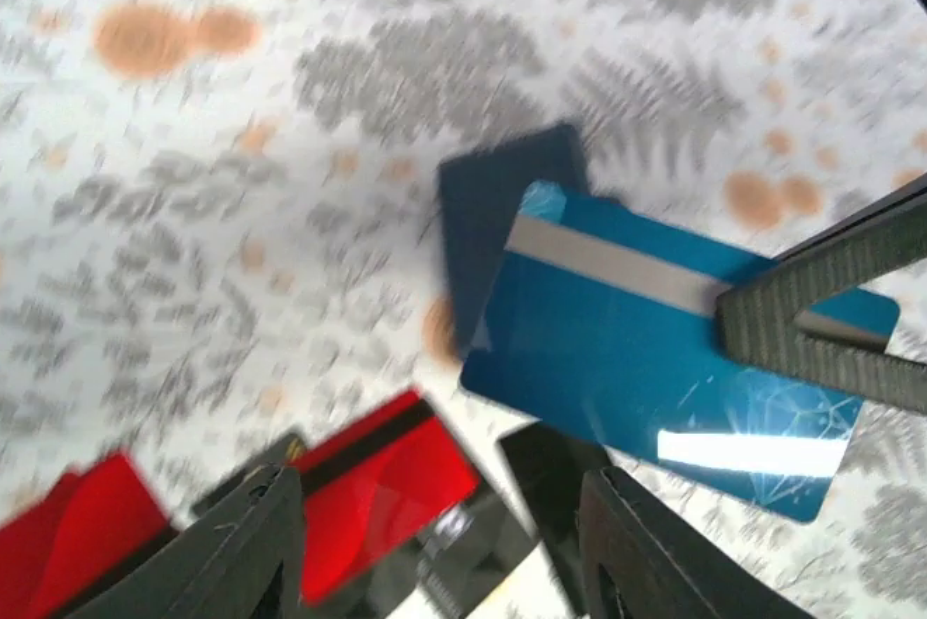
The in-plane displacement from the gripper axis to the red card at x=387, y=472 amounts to 2.4 centimetres to the left and 11.7 centimetres down.
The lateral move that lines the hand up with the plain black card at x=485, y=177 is 2.1 centimetres to the right.
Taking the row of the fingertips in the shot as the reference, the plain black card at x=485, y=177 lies above it.
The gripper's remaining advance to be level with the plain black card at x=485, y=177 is 21.7 centimetres.
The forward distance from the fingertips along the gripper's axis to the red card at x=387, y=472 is 13.3 centimetres.
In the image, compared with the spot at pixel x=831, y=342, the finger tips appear lower.
